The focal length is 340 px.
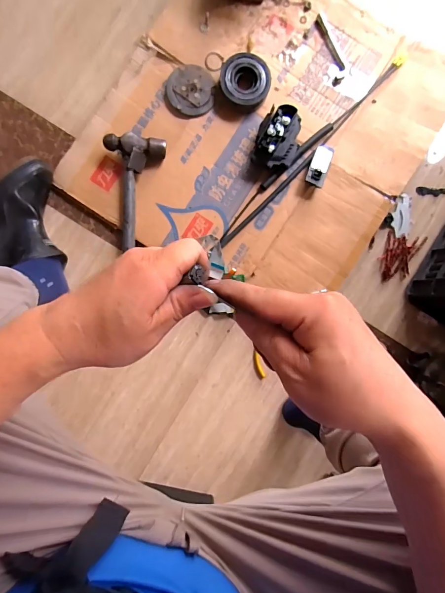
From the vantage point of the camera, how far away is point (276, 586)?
0.360 metres

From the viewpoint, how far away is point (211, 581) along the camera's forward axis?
34.2 cm

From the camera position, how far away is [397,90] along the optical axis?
28.72 inches

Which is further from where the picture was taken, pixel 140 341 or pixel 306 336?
pixel 140 341

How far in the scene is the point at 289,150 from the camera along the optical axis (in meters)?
0.688

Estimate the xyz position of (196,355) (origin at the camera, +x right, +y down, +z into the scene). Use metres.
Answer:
(-0.056, 0.127, 0.737)

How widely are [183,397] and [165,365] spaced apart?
0.081m

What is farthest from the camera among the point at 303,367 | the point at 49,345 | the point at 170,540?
the point at 170,540

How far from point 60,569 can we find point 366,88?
933mm

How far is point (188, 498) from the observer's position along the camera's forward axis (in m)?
0.742

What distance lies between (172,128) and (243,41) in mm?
244

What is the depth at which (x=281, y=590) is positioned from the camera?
1.173ft

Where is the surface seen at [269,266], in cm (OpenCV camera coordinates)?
(9.8, -6.3, 72.3)

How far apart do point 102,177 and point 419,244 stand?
27.52 inches

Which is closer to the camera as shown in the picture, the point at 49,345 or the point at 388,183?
the point at 49,345

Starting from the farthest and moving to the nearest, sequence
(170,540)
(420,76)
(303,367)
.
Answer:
(420,76) > (170,540) > (303,367)

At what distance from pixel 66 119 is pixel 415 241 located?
0.799 meters

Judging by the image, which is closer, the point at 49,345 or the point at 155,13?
the point at 49,345

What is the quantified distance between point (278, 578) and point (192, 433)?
40.4 centimetres

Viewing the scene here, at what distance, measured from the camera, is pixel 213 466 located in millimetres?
745

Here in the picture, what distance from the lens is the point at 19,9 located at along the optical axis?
2.444 feet

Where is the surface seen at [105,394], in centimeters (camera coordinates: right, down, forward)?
(-24.8, 20.7, 72.6)

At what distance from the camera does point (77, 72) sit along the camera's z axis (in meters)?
0.740
